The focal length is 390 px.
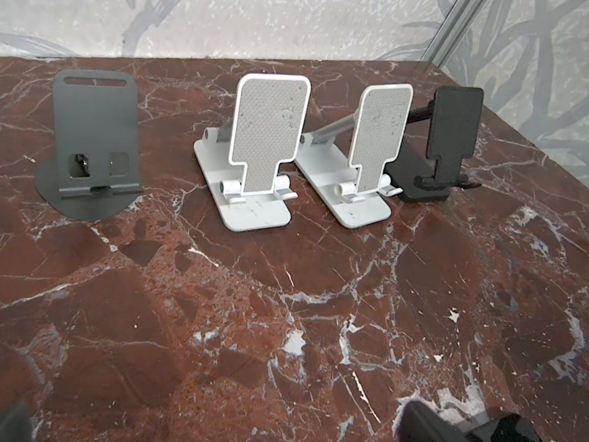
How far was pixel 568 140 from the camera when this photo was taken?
0.718 meters

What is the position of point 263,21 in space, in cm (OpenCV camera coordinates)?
(-4.9, -27.7, 56.3)

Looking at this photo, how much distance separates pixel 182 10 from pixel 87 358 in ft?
1.399

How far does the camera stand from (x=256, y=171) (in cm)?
33.0

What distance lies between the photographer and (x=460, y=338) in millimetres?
359

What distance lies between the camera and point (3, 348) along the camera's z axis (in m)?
0.202

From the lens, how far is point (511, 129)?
27.90 inches

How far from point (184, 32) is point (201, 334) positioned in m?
0.403

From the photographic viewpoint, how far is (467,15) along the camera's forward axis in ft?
2.541

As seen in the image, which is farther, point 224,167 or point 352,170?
point 352,170

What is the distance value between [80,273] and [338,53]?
588 mm

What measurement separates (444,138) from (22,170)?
402mm

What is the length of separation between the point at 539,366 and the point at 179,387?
0.992ft

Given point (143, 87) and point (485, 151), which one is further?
point (485, 151)

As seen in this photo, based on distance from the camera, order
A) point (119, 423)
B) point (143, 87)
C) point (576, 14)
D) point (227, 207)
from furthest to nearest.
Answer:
point (576, 14)
point (143, 87)
point (227, 207)
point (119, 423)

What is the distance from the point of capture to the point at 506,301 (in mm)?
412

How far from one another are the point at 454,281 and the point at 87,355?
0.327 metres

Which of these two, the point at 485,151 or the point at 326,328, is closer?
the point at 326,328

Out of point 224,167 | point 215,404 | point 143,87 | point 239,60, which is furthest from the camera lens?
point 239,60

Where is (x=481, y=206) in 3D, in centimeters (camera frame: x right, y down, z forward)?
(21.2, -1.8, 51.1)

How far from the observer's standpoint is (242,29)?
0.551 m

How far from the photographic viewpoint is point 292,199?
38.6 cm

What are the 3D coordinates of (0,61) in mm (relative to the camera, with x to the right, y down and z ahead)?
(-307, -157, 346)
